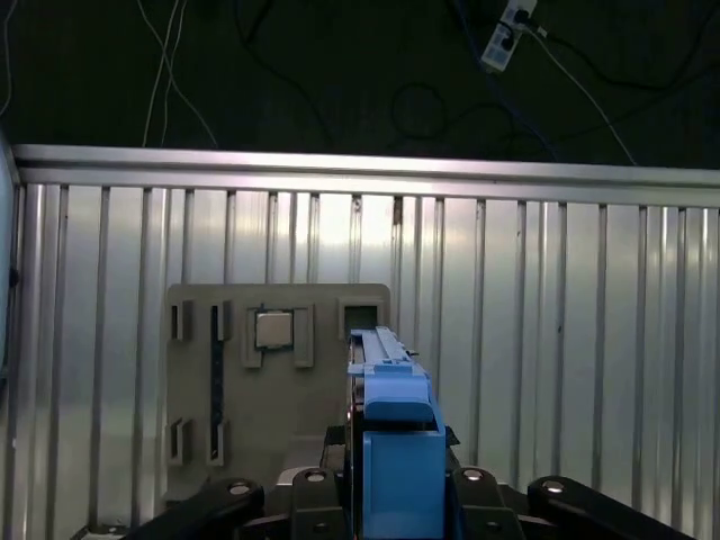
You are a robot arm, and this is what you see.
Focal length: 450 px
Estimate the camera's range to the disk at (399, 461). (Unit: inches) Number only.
4.5
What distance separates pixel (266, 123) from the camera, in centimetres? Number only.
125.7
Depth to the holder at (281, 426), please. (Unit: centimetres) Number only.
41.4
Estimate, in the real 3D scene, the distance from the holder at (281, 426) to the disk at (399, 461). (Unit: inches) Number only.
12.7
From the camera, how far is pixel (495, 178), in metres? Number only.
0.432
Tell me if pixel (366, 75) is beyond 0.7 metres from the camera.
Yep
